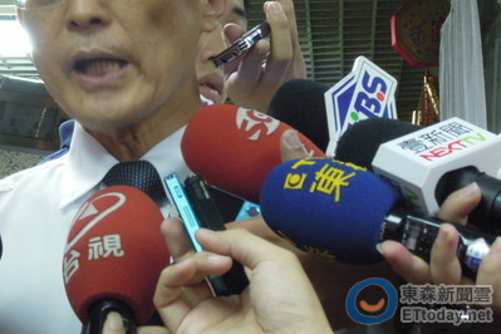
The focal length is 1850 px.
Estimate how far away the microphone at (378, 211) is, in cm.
135.1
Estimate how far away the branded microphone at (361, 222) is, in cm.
135.1
